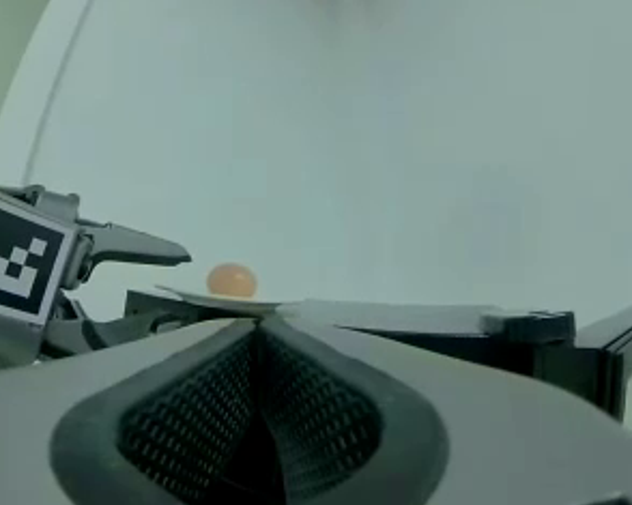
Operator: Looking at this photo, what's the depth of point (297, 153), in inches? Format: JSON
Robot: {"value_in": 39}
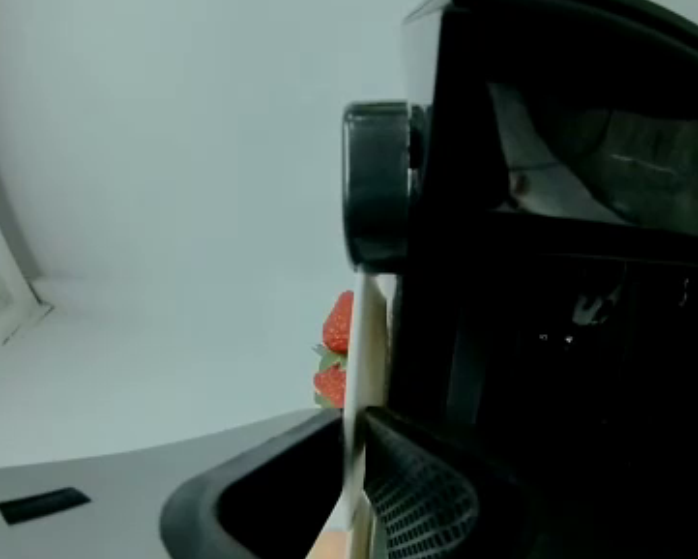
Operator: Looking at this photo, what's the depth of point (318, 291), in inches? Format: JSON
Robot: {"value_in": 38}
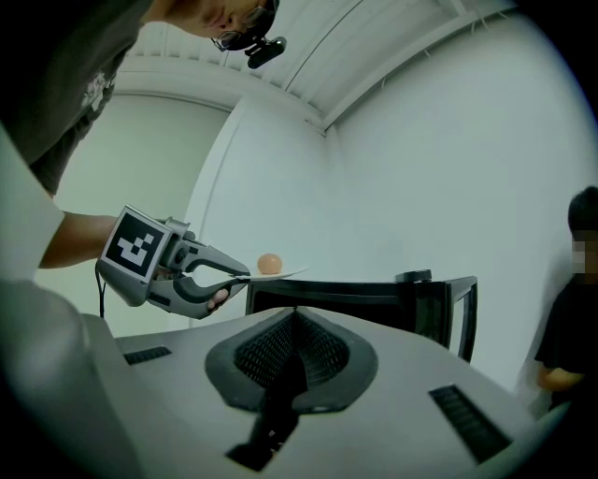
Operator: Looking at this photo, what's the depth of point (368, 256), in inches? Format: JSON
Robot: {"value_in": 36}
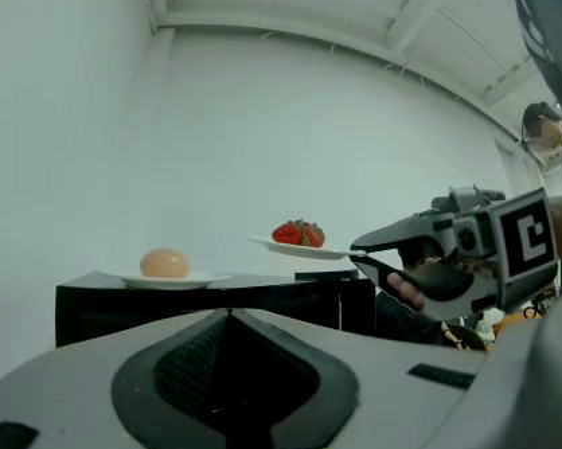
Operator: Looking at this photo, what's the depth of point (194, 239), in inches? Format: JSON
Robot: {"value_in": 35}
